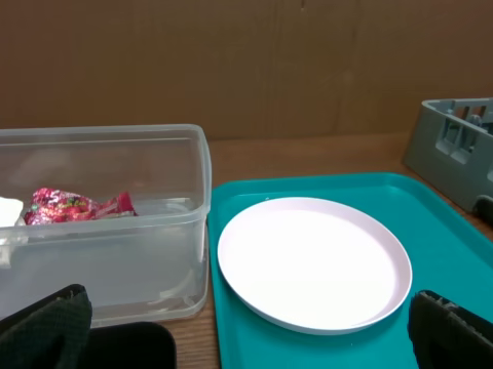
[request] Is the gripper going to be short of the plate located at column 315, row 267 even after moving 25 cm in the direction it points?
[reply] No
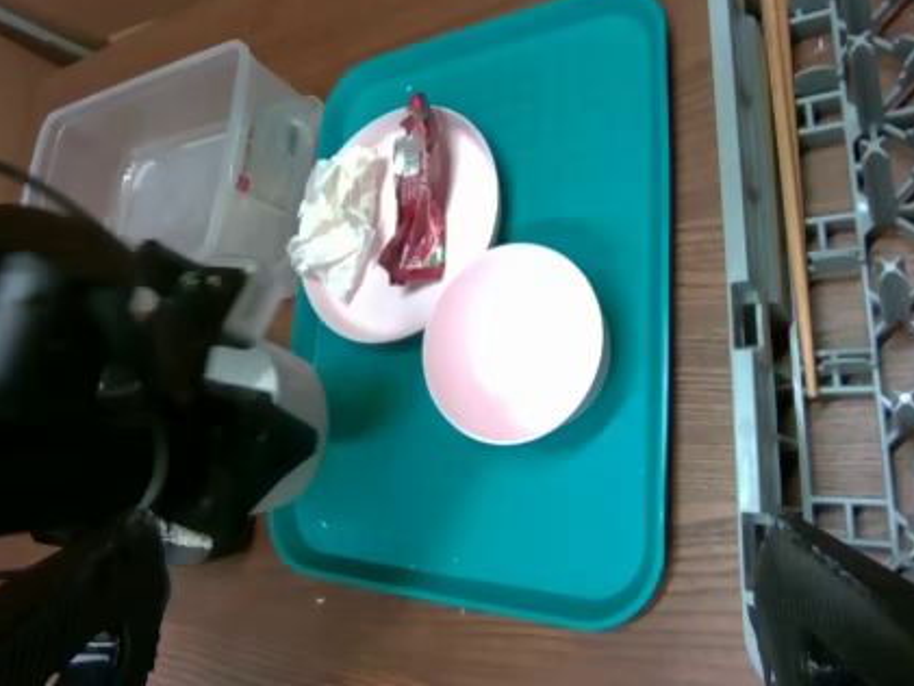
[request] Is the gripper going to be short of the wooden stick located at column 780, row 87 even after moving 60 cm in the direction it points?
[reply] No
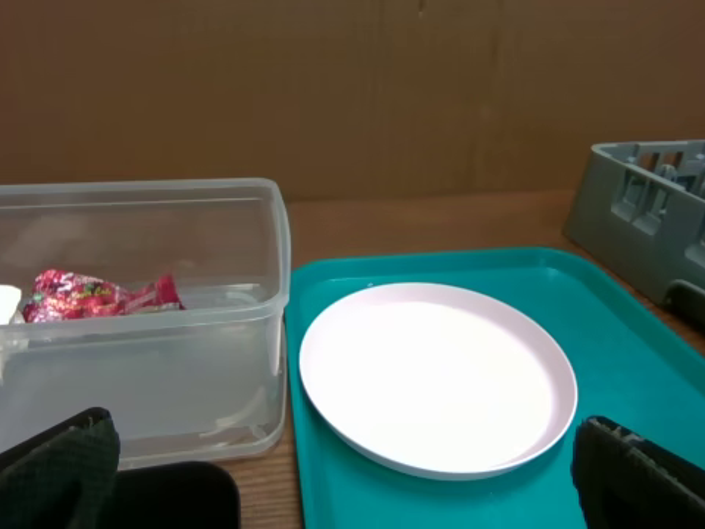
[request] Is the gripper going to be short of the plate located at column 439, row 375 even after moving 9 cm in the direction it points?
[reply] Yes
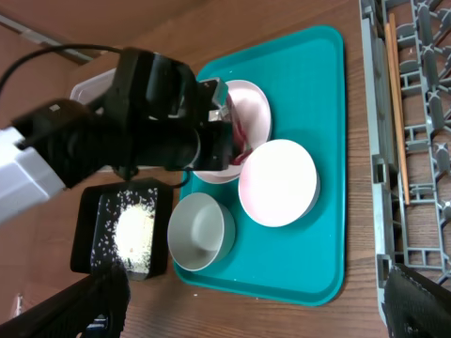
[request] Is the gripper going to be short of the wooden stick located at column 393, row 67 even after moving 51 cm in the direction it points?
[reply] No
